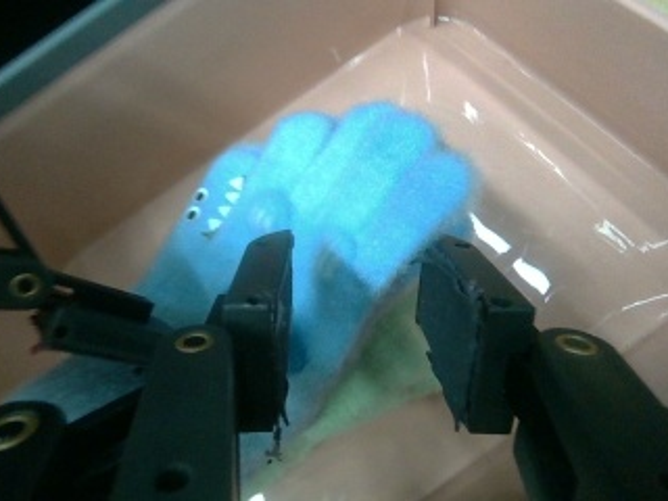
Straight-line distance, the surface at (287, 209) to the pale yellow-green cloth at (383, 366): 5.6 cm.
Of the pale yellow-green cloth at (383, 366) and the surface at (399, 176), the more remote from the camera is the pale yellow-green cloth at (383, 366).
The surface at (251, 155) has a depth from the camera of 14.8 cm.
